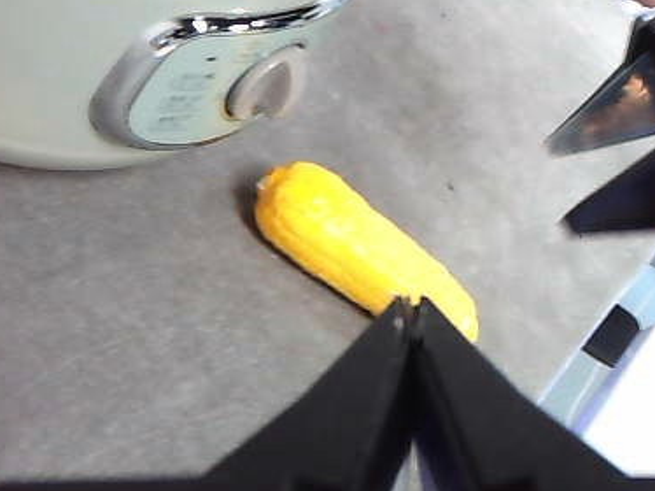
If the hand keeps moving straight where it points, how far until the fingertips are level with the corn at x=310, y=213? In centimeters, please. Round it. 24 centimeters.
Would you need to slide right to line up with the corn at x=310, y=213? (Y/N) N.
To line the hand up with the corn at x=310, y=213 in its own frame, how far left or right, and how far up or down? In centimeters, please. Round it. 5 centimeters to the left, 8 centimeters down.
